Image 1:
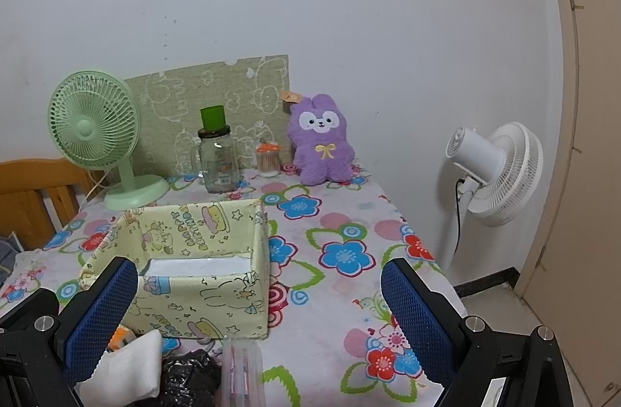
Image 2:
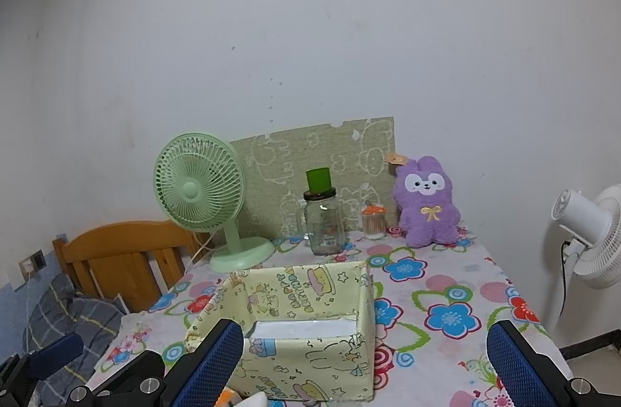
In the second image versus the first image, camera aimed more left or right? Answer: Left
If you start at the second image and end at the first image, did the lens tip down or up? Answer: Down
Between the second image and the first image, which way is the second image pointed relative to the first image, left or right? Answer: Left
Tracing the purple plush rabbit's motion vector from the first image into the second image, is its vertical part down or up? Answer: Down
